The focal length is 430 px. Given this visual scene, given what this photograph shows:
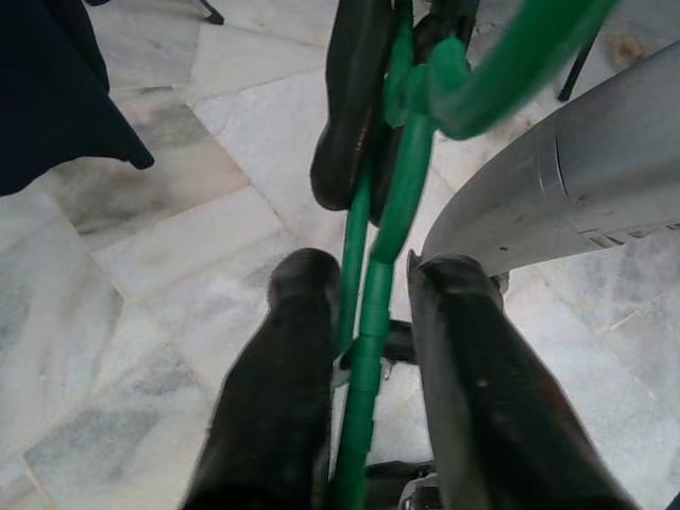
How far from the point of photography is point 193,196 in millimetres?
804

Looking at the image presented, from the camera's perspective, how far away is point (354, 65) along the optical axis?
0.090 meters

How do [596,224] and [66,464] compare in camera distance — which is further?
[66,464]

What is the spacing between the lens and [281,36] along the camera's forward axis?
3.091 feet

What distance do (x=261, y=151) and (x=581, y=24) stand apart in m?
0.839

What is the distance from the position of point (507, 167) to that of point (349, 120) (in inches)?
8.53

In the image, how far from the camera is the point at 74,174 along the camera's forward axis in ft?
2.630

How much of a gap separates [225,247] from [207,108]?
30.8cm

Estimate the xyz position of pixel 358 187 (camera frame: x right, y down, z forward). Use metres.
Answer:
(0.004, -0.017, 0.105)

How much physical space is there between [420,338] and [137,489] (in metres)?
0.721

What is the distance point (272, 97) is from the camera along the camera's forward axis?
89.0 centimetres

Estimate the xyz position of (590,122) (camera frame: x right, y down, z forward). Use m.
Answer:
(0.137, -0.074, 0.234)

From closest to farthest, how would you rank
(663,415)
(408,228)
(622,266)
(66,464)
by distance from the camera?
(408,228), (66,464), (663,415), (622,266)

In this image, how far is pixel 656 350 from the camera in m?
0.821

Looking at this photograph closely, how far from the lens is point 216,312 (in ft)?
2.403

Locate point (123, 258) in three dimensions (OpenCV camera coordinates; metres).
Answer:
(-0.389, 0.006, 0.751)

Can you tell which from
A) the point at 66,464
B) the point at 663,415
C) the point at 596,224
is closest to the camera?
the point at 596,224

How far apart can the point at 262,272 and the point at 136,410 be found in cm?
30.0

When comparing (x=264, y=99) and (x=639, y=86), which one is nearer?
(x=639, y=86)

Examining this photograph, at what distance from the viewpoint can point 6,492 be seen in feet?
2.034

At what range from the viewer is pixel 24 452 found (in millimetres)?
639

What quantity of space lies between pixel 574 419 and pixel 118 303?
783 mm

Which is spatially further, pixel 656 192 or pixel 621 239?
pixel 621 239
